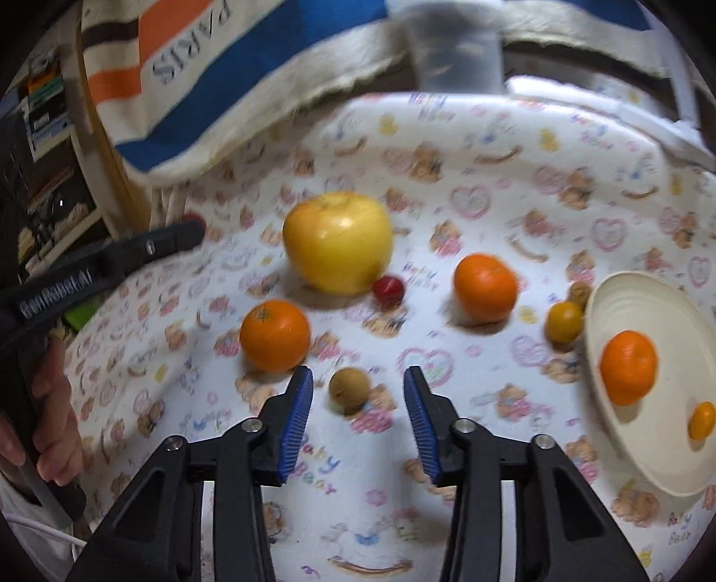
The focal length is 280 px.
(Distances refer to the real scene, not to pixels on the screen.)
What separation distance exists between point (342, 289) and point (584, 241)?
0.709 feet

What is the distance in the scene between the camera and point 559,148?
0.466 feet

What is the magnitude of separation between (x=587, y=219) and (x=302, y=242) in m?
0.24

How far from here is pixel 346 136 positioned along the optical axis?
221 mm

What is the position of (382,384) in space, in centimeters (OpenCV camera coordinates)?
(1.5, 5.2, 16.7)

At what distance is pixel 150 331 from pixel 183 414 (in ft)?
0.47

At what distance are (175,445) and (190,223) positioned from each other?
0.12 meters

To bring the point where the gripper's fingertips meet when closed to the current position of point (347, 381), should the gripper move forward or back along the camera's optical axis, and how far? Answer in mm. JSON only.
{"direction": "forward", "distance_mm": 20}

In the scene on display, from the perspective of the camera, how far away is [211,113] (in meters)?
0.21

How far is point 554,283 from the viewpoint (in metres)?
0.20

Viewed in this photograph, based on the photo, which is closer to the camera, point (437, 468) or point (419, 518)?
point (437, 468)

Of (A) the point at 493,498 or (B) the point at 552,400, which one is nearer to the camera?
(A) the point at 493,498

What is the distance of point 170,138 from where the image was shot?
0.782ft

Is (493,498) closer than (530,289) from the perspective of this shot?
Yes

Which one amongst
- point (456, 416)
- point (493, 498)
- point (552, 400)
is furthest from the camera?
point (552, 400)

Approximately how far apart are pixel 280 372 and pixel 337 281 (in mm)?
79

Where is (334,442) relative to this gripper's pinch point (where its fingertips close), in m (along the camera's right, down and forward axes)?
(-0.014, 0.044, 0.014)

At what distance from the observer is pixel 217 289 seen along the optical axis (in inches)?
10.80

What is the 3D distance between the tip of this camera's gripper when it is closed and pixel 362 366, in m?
0.05

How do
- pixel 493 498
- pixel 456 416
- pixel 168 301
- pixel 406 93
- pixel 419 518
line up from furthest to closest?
pixel 168 301
pixel 406 93
pixel 419 518
pixel 456 416
pixel 493 498

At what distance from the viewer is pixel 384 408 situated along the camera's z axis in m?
0.15

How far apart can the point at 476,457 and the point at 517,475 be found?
0.068ft

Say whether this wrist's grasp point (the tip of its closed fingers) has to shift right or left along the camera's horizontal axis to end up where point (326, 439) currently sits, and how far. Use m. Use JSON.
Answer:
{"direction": "left", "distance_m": 0.020}

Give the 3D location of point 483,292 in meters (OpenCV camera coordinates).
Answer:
(0.081, -0.007, 0.165)

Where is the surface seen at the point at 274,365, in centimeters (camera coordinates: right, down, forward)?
(-5.4, 4.1, 16.9)

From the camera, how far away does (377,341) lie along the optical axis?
191mm

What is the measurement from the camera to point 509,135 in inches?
6.19
